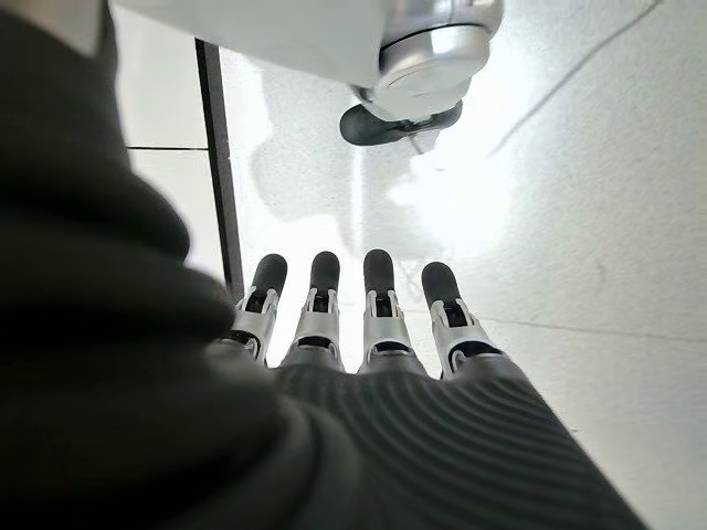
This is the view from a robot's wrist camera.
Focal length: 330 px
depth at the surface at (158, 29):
18.0 inches
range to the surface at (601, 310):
20.7 inches
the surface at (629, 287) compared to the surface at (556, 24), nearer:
The surface at (556, 24)
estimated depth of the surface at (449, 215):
21.5 inches
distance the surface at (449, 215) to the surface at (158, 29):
20.1 inches
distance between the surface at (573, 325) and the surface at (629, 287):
3.7 inches
